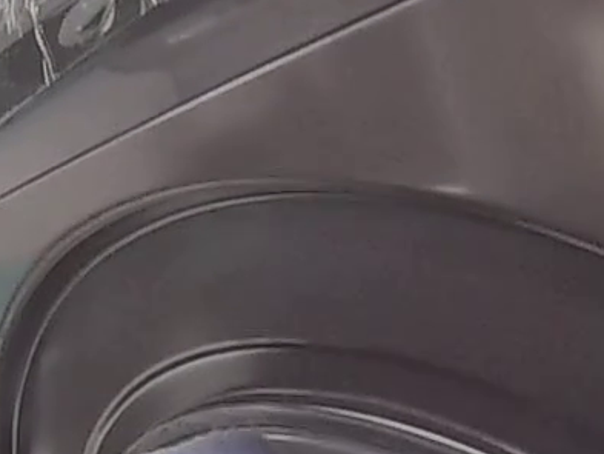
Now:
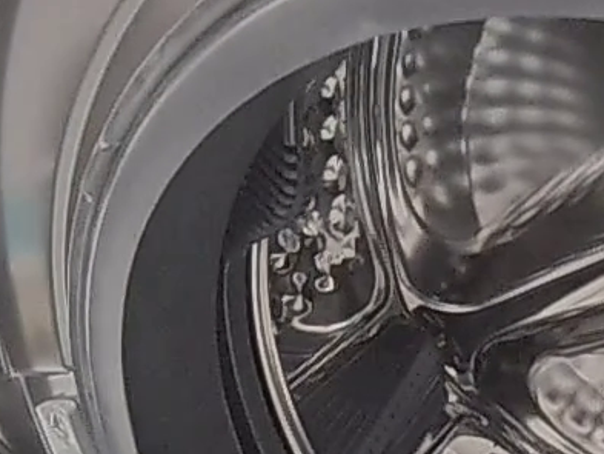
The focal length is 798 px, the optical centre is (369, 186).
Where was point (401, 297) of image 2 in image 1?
out of view
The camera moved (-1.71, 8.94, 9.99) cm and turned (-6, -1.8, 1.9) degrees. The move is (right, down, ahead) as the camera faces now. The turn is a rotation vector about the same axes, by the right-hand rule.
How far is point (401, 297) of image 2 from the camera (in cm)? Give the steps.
In image 1: out of view, so can't triangulate
Depth ≈ 55.2 cm
